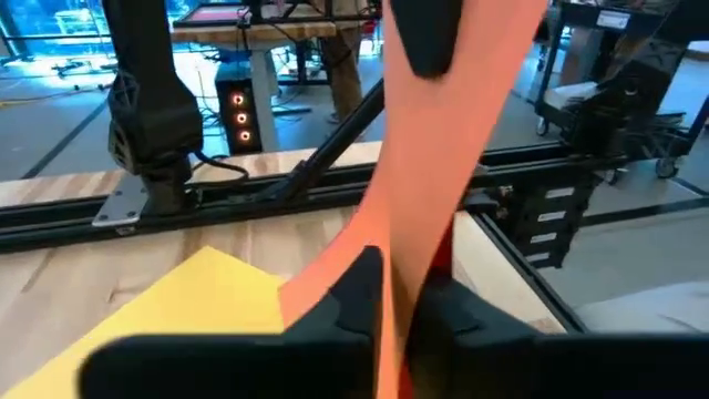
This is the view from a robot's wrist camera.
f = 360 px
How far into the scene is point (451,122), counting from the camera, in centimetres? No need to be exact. 9 centimetres from the camera.
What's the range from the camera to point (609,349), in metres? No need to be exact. It's about 0.03 metres away.
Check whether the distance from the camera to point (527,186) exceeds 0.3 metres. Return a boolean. True
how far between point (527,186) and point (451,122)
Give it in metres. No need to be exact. About 0.49 metres apart.
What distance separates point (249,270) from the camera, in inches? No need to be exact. Roughly 15 inches.
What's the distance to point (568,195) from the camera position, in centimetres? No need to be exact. Close to 54 centimetres.
